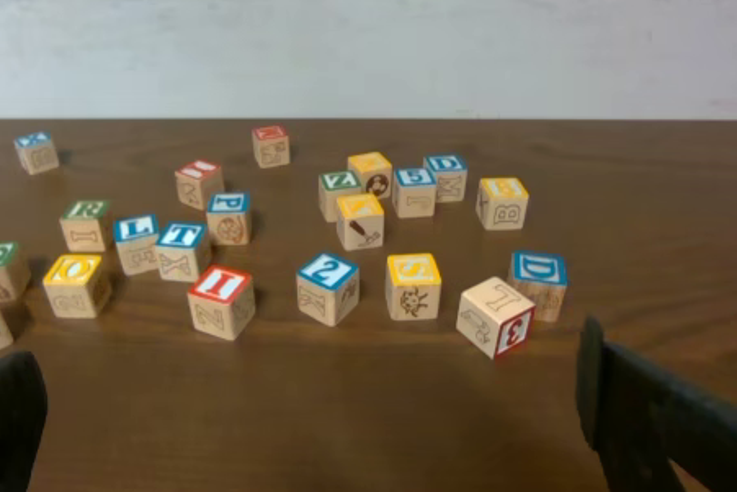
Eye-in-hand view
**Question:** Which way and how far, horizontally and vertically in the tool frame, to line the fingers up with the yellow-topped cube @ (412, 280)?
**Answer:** 6.2 cm to the right, then 10.2 cm down

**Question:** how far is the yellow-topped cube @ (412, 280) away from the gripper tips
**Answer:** 23.4 cm

